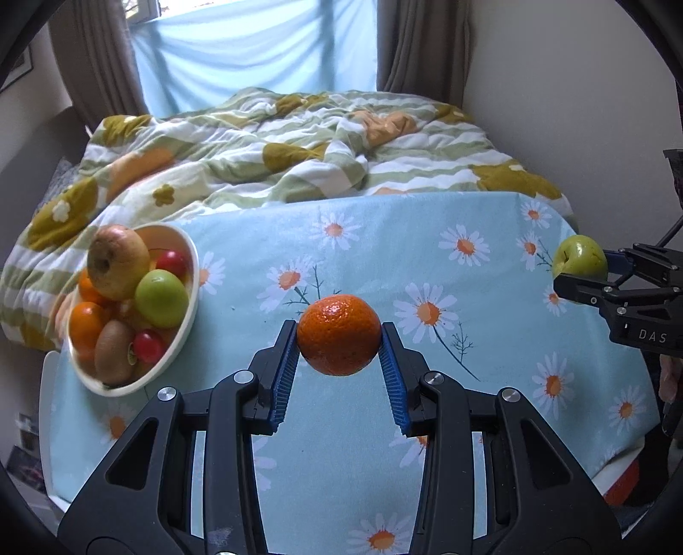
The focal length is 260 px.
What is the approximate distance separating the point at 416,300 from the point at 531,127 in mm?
939

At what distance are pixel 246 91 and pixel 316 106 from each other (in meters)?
0.426

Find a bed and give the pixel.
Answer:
(298, 141)

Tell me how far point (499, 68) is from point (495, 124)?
0.880 feet

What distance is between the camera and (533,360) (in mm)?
188

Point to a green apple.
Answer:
[579,255]

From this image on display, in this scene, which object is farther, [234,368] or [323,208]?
[323,208]

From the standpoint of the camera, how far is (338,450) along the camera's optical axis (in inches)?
6.24

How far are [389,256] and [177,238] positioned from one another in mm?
227

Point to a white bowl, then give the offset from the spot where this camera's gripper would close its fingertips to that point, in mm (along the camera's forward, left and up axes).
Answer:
(187, 316), offset (55, 124, -10)

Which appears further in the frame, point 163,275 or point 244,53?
point 244,53

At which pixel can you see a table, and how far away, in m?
[384,265], 0.258 m

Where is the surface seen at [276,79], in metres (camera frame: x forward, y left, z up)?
(1.135, 0.339, 0.972)

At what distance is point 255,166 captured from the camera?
0.640 m

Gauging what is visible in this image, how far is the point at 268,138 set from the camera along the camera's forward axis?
2.625 ft

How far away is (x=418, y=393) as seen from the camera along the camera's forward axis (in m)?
0.071

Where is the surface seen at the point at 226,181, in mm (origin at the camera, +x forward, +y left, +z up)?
(639, 303, 213)

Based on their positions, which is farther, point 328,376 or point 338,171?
point 338,171

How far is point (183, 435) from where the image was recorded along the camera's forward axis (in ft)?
0.182

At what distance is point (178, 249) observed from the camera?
0.808ft

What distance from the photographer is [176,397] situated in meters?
0.062
